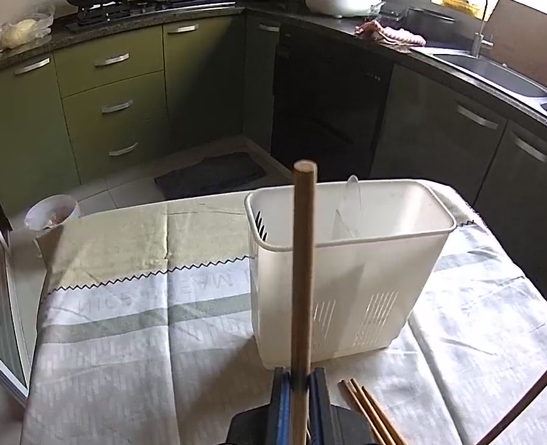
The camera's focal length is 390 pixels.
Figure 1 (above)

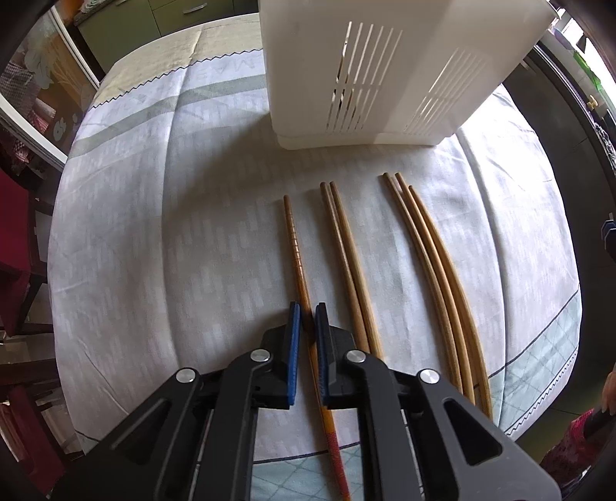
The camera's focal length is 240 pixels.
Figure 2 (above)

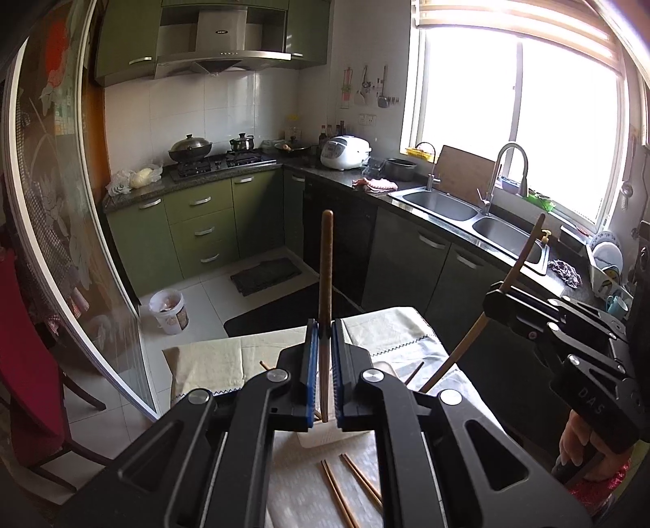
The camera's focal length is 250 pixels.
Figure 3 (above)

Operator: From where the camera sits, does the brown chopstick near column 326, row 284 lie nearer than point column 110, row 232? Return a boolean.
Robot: True
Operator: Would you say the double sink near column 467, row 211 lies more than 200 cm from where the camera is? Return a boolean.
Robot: False
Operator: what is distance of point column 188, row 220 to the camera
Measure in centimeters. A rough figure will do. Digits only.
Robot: 145
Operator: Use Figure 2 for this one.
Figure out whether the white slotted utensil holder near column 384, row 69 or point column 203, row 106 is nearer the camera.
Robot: white slotted utensil holder near column 384, row 69
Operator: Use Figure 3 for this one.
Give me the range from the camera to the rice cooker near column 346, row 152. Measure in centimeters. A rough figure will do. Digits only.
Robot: 143
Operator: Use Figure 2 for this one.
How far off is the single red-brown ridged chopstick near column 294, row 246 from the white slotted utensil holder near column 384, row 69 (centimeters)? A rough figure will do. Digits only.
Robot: 11
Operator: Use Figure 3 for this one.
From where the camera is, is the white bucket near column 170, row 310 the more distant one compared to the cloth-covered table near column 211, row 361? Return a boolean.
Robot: True
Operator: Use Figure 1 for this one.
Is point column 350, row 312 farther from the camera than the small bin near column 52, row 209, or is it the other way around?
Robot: small bin near column 52, row 209
